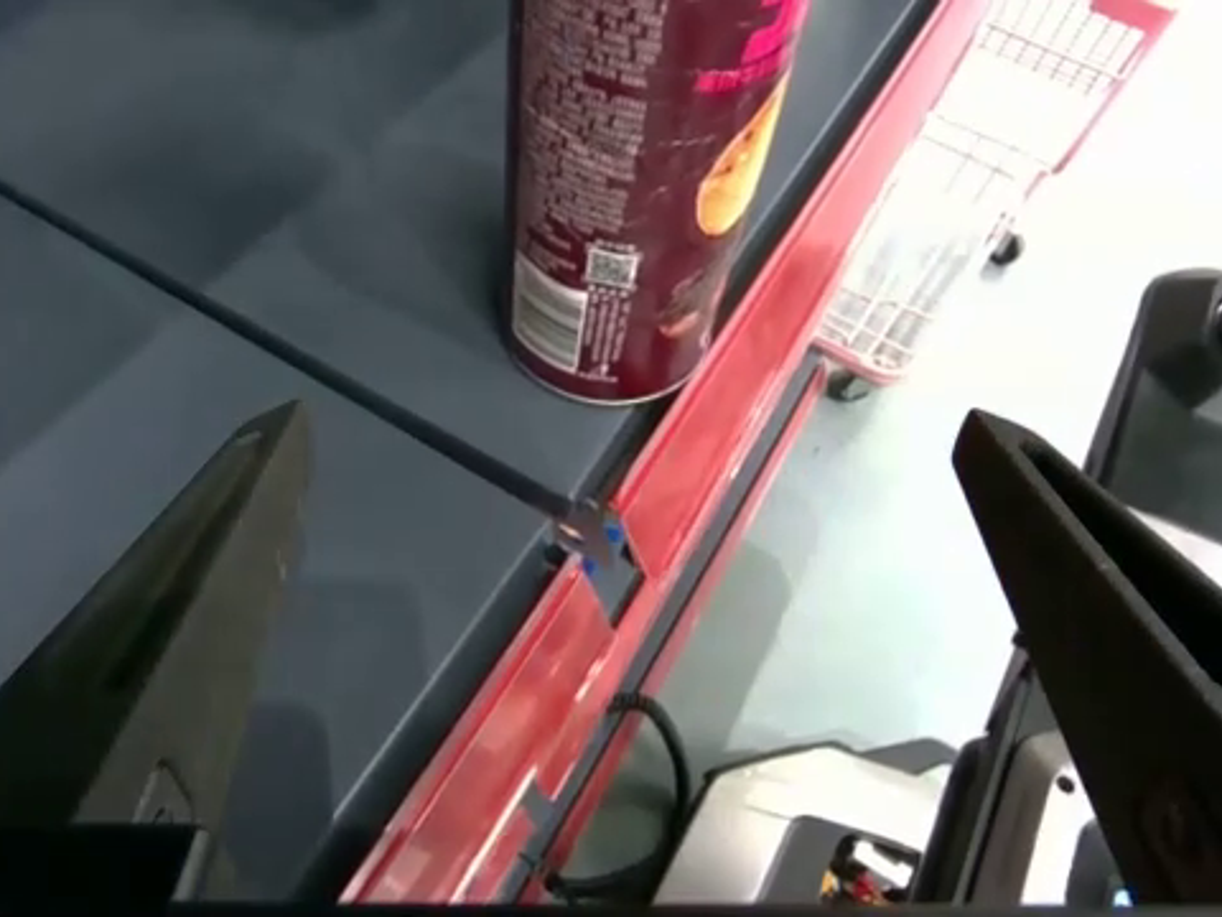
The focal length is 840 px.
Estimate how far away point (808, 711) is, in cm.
117.1
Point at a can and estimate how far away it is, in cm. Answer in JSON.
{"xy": [647, 85], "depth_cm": 17.4}
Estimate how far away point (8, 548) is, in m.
0.219
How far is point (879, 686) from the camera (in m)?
1.202
